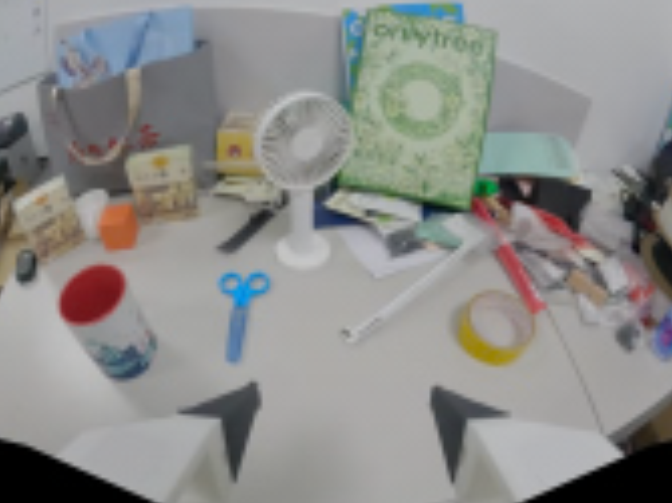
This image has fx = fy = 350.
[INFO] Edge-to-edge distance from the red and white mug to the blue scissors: 0.072 meters
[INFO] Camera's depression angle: 41 deg
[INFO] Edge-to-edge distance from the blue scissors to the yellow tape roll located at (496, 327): 0.217 meters
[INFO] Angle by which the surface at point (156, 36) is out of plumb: 12 deg
